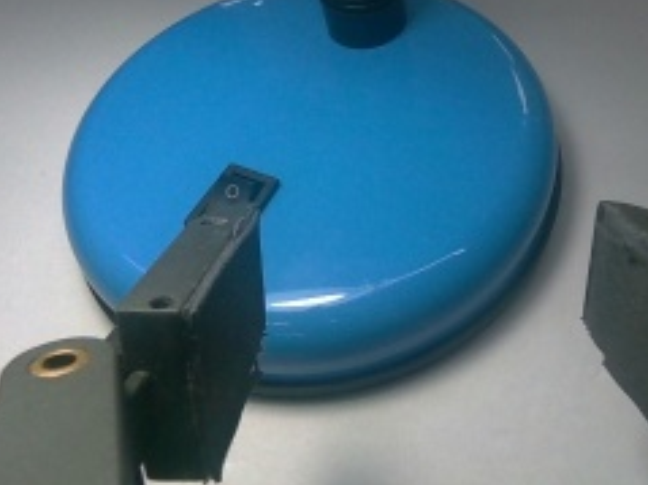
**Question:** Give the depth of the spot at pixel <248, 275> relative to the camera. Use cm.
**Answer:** 9.2 centimeters.

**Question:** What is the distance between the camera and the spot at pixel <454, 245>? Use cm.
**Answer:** 13.6 centimeters.

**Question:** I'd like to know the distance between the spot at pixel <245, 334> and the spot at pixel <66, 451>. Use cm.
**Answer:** 3.4 centimeters.

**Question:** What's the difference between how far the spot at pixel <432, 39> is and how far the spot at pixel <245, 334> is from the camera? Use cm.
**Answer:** 8.3 centimeters.

